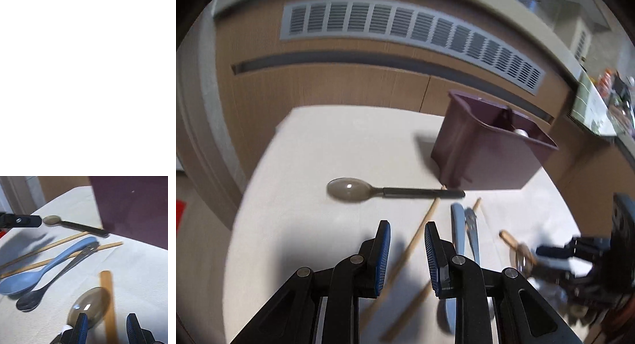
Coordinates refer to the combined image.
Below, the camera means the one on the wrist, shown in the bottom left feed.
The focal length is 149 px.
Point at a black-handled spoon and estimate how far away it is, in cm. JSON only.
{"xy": [73, 224], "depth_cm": 25.3}
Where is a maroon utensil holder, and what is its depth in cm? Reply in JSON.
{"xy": [163, 208], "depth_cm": 14.2}
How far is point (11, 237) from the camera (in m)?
0.287
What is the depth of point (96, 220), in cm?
25.4
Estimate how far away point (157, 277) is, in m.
0.158
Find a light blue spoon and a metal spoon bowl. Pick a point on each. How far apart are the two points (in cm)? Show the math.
Light blue spoon: at (40, 273), depth: about 18.9 cm
Metal spoon bowl: at (91, 306), depth: about 13.6 cm
Gap in the image plane: about 8.3 cm
Depth gap = 18.9 - 13.6 = 5.3 cm
Total distance = sqrt(gap in the image plane^2 + depth gap^2) = sqrt(8.3^2 + 5.3^2) = 9.8 cm
